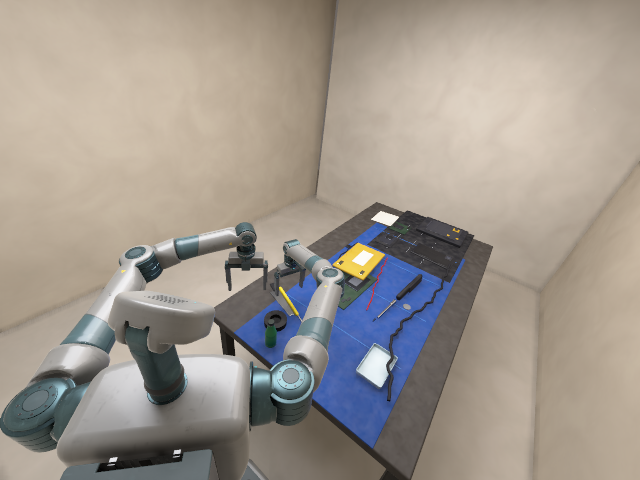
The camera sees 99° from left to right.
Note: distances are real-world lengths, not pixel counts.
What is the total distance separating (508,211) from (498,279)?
78.3cm

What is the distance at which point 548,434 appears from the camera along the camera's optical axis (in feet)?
5.305

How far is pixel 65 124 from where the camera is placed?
176.2 cm

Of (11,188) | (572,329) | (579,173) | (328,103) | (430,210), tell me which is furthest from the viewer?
(328,103)

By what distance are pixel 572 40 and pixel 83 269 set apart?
14.032 ft

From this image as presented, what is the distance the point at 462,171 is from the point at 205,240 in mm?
2924

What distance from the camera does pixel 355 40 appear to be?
3.118 meters

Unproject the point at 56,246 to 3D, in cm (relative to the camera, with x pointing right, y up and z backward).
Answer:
(-190.2, -4.7, -198.4)

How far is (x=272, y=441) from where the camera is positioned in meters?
1.570

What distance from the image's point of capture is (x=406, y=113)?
309.8 centimetres

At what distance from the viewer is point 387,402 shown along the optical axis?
1.087 m

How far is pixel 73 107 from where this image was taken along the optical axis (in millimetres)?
1760

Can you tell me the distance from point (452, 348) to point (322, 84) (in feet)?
11.334

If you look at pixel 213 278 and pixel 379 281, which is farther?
pixel 213 278

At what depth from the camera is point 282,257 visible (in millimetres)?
3003

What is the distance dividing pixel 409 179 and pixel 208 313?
3.288 metres

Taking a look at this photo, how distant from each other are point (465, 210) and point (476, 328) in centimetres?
133.3

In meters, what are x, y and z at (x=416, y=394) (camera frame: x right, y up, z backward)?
(0.398, -0.637, -1.134)

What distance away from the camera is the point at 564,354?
6.168 ft

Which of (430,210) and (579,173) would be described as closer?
(579,173)

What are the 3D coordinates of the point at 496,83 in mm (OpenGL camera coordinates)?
(1631, 1446, -2540)

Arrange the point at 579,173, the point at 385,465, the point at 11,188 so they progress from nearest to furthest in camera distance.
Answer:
the point at 385,465
the point at 11,188
the point at 579,173

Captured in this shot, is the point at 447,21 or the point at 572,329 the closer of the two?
the point at 572,329
